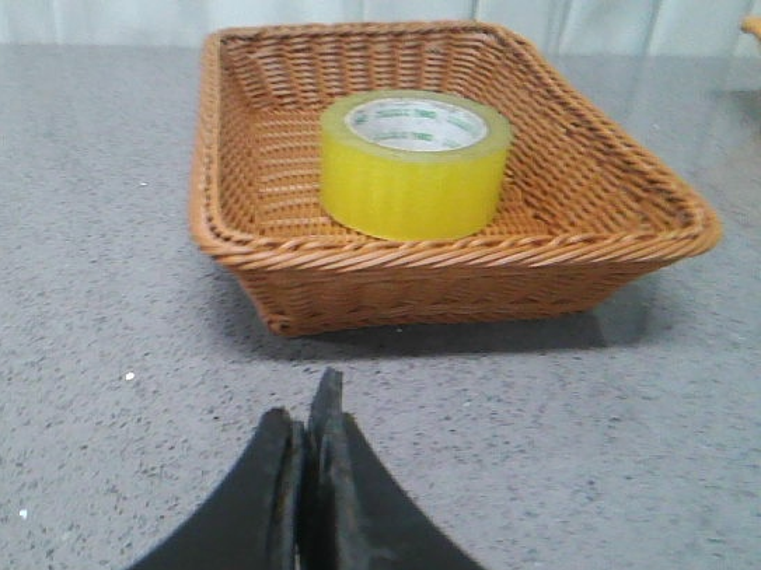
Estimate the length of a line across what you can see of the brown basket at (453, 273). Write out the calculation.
True size ≈ 24.1 cm
Opposite edges: (191, 184), (667, 167)
Size in pixels = sqrt((667 - 191)^2 + (184 - 167)^2) = 476 px
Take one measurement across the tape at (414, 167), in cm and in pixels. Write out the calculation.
True size ≈ 10.3 cm
Opposite edges: (321, 165), (505, 165)
Size in pixels = 505 - 321 = 184 px
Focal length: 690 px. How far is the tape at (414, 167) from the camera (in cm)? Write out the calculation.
Distance = focal length * true size / size in pixels = 690 * 10.3 / 184 = 38.6 cm
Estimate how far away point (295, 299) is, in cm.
31.1
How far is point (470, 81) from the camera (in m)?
0.560
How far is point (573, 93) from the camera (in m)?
0.443
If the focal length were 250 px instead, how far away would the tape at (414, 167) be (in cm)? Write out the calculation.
Distance = focal length * true size / size in pixels = 250 * 10.3 / 184 = 14.0 cm
